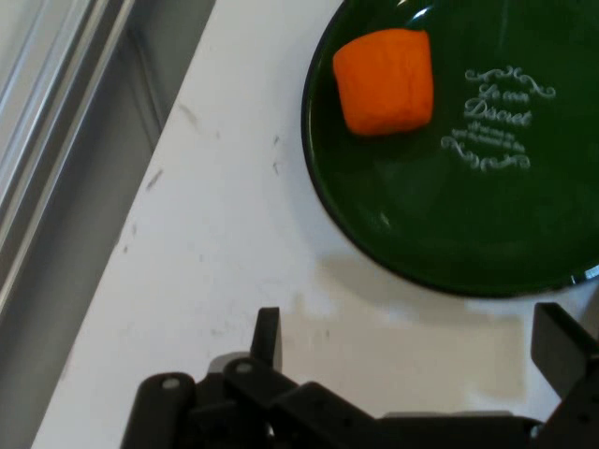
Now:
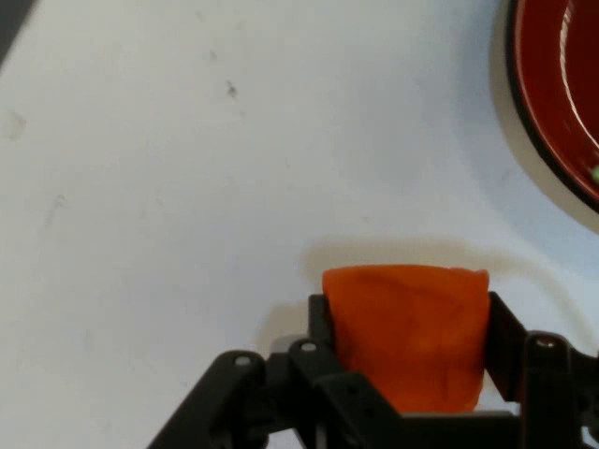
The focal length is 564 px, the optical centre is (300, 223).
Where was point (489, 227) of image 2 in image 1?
out of view
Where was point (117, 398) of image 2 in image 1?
out of view
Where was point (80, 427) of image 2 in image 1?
out of view
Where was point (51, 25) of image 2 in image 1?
[92, 372]
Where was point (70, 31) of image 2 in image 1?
[113, 379]
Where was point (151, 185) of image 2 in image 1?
out of view
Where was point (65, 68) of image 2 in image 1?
[111, 421]
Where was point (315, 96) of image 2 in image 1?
out of view
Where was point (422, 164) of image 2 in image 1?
out of view
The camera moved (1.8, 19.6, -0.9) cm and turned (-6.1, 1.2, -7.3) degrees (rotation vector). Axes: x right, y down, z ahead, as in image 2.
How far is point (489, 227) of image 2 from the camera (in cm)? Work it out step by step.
Match in image 1: out of view, so can't triangulate
Depth by eye ~ 33.4 cm
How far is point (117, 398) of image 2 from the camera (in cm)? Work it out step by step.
Match in image 1: out of view, so can't triangulate
Depth by eye ~ 39.2 cm
